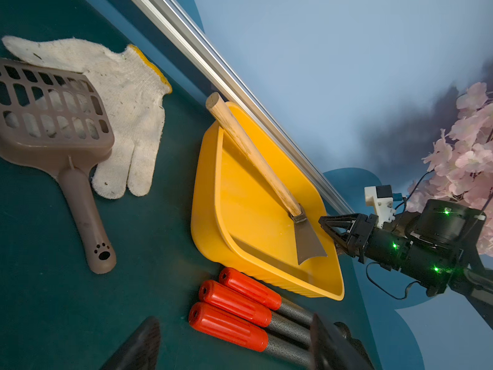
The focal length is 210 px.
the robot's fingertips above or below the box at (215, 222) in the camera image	below
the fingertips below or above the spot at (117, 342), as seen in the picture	above
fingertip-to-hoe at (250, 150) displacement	right: 2.4 centimetres, up: 0.7 centimetres, forward: 24.4 centimetres
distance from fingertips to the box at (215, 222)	12.5 centimetres
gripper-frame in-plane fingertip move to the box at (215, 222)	left: 2.0 centimetres, down: 3.0 centimetres
